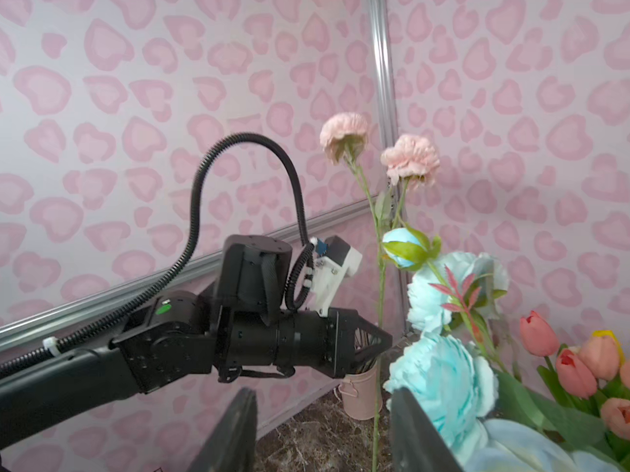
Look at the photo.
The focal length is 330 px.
How much farther forward along the approach axis is the mauve bloom located at 624,418 than the fingertips? No need to be exact.
=> 0.14 m
In the wrist camera image, what side-to-side and up-down translation aligns the tool tip with the mauve bloom located at 624,418? No need to be exact.
=> 0.29 m to the right, 0.21 m down
